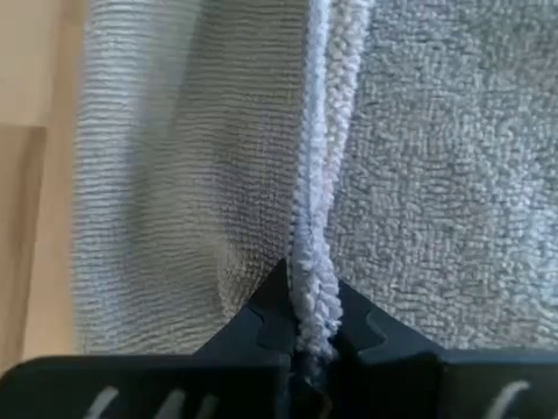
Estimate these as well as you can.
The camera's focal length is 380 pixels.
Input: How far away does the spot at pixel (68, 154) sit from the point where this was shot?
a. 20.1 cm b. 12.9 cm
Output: b. 12.9 cm
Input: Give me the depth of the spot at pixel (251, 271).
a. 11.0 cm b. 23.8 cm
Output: a. 11.0 cm
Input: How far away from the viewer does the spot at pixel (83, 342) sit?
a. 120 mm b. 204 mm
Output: a. 120 mm
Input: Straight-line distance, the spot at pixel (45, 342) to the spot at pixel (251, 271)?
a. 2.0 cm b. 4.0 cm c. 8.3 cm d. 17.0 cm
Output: c. 8.3 cm
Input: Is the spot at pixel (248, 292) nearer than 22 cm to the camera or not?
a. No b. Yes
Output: b. Yes
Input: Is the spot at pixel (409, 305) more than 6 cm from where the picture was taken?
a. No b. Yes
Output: b. Yes
